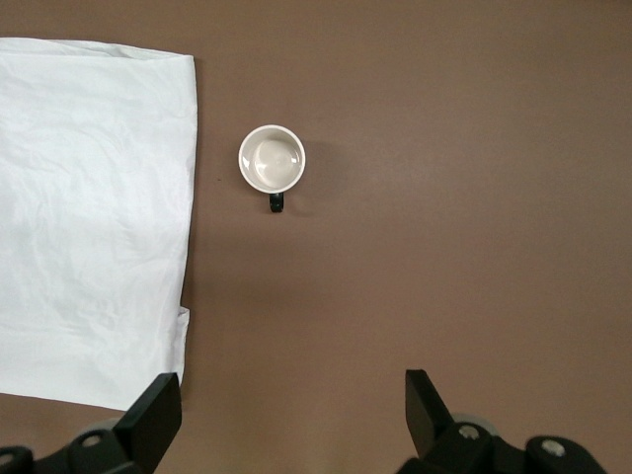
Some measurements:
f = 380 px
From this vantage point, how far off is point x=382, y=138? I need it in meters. 0.611m
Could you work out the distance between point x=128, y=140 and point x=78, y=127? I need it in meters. 0.085m
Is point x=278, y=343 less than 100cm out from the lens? Yes
